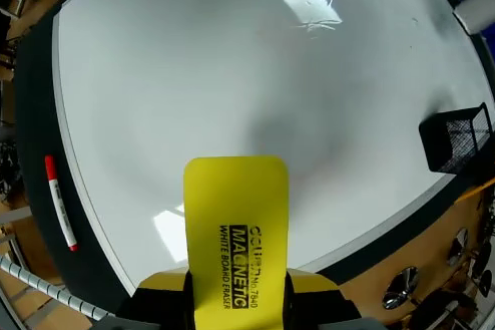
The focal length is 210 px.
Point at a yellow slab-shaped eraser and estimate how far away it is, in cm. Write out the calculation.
Pixel: (236, 197)
Edges: (188, 252), (286, 252)
Size in pixels = 286 - 188 = 98 px
True size ≈ 4.3 cm
Distance = focal length · true size / size in pixels = 210 · 4.3 / 98 = 9.2 cm
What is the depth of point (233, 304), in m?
0.087
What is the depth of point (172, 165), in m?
0.216
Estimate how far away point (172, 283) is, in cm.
7.9
